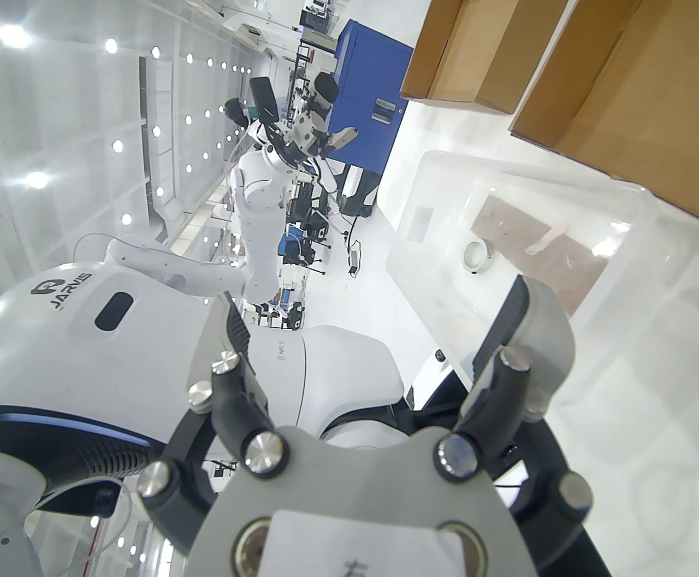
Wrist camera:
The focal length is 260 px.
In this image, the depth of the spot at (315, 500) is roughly 2 inches.
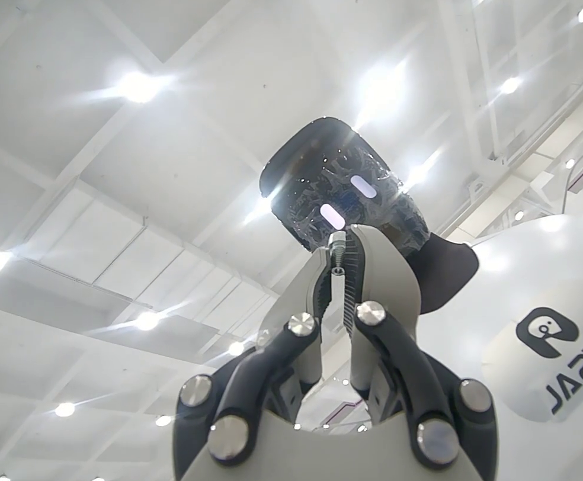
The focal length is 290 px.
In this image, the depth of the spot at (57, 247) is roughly 155 inches.
